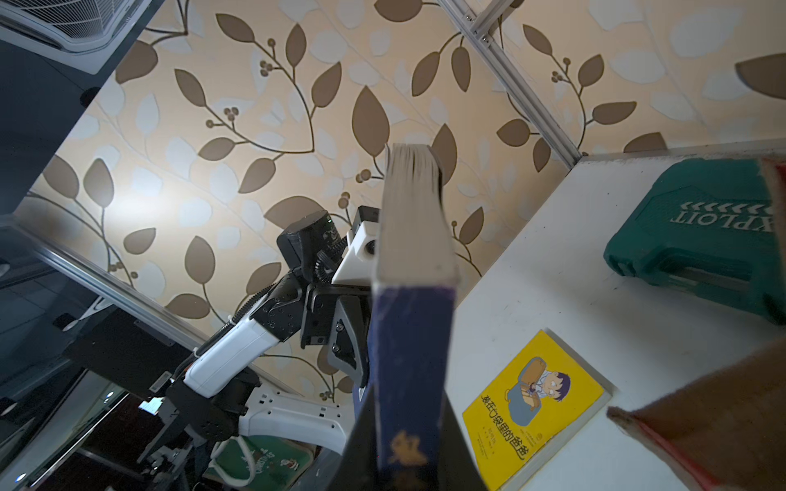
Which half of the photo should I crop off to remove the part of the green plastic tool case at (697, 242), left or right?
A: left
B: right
B
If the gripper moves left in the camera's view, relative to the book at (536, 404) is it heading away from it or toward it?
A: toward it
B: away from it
B
